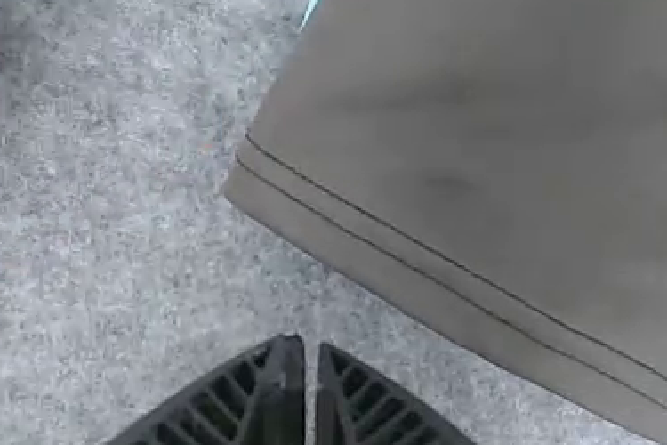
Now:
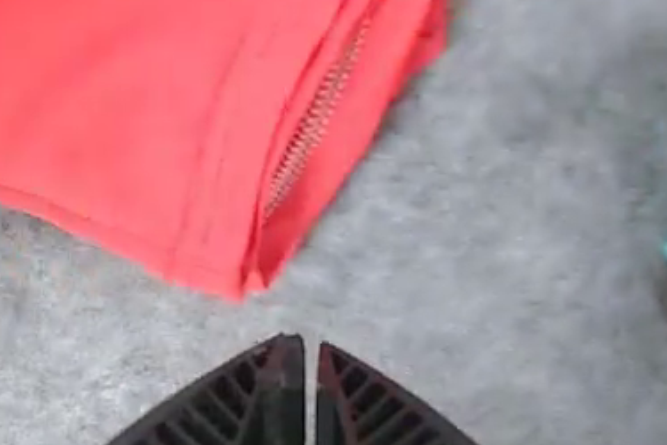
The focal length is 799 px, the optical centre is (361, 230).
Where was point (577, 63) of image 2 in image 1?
[114, 45]
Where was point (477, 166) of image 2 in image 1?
[70, 161]
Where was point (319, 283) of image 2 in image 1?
out of view
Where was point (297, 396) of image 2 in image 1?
on the gripper
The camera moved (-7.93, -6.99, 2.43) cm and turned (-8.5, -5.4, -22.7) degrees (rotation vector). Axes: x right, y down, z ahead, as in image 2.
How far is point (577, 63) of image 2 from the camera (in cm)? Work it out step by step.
Match in image 1: (114, 45)
Lens distortion: small
With the camera's turn undone = (114, 45) rotated by (8.5, 5.4, 22.7) degrees = (298, -148)
Shift in x = 298 - 577 = -279 px
Pixels from centre = 298 - 361 = -63 px
Depth = (focal length · move right - pixels from centre · move ahead) / shift = (799 · (-7.93) - (-63) · 2.43) / (-279) = (-6336.07 - (-153.09)) / (-279) = -6182.98 / (-279) = 22.2 cm
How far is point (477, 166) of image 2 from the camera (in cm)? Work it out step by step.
Match in image 1: (70, 161)
Lens distortion: small
With the camera's turn undone = (70, 161) rotated by (8.5, 5.4, 22.7) degrees = (215, -49)
Shift in x = 215 - 477 = -262 px
Pixels from centre = 215 - 361 = -146 px
Depth = (focal length · move right - pixels from centre · move ahead) / shift = (799 · (-7.93) - (-146) · 2.43) / (-262) = (-6336.07 - (-354.78)) / (-262) = -5981.29 / (-262) = 22.8 cm
